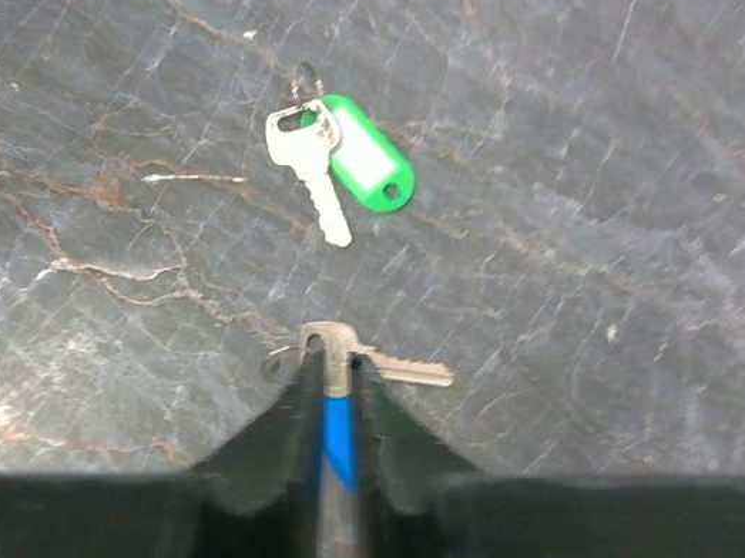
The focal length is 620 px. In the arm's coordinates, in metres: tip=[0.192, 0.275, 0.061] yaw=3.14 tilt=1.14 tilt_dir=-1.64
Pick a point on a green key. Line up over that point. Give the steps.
Green key: at (369, 167)
Spot straight below the gripper: (314, 388)
Offset right in the image ≈ 0.018 m
Offset up in the image ≈ 0.076 m
Image right, in the arm's axes = (cos(yaw), sin(yaw)) = (cos(3.14), sin(3.14)) = (-1.000, 0.002)
Image up, in the arm's axes = (-sin(yaw), cos(yaw)) = (-0.002, -1.000)
Move = offset right × image right + offset up × image up = 0.018 × (-1.000, 0.002) + 0.076 × (-0.002, -1.000) = (-0.018, -0.076) m
New position = tip + move = (0.192, 0.275) + (-0.018, -0.076) = (0.174, 0.199) m
Distance to move = √((-0.018)² + (-0.076)²) = 0.078 m
Lined up already (within 0.02 m)? 0.078 ≥ 0.02, so no
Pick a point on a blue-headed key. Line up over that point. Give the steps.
Blue-headed key: at (335, 332)
Spot straight below the gripper: (314, 388)
Offset right in the image ≈ 0.007 m
Offset up in the image ≈ 0.018 m
Image right, in the arm's axes = (cos(yaw), sin(yaw)) = (cos(3.14), sin(3.14)) = (-1.000, 0.002)
Image up, in the arm's axes = (-sin(yaw), cos(yaw)) = (-0.002, -1.000)
Move = offset right × image right + offset up × image up = 0.007 × (-1.000, 0.002) + 0.018 × (-0.002, -1.000) = (-0.007, -0.018) m
New position = tip + move = (0.192, 0.275) + (-0.007, -0.018) = (0.185, 0.257) m
Distance to move = √((-0.007)² + (-0.018)²) = 0.019 m
Lined up already (within 0.02 m)? 0.019 < 0.02, so yes
